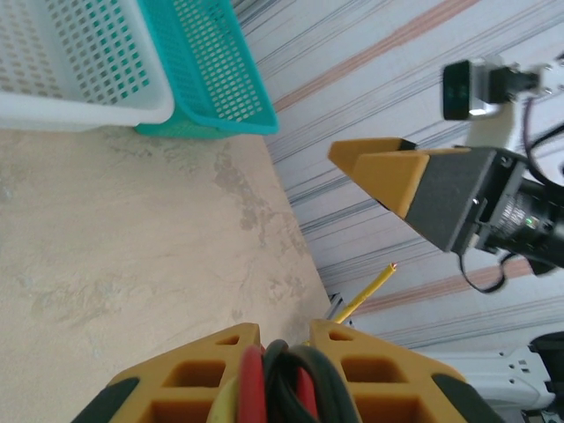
Input: Taking 30 centimetres as the threshold, is pixel (415,262) beyond it from the camera? (yes/no)
Output: Yes
Input: Please verify whether the lens is less than 30 centimetres from pixel (441,190). (yes/no)
Output: Yes
Input: Range to pixel (536,31)? Round it. Spell it out.
Output: Sixty-two centimetres
Input: What's the z-distance of pixel (428,299) from the camera? Round it. Spell it out.
Output: Seventy-six centimetres
Input: Next: depth of pixel (438,257) minus depth of pixel (379,366). Round it. Spell it out.
Output: Sixty-seven centimetres
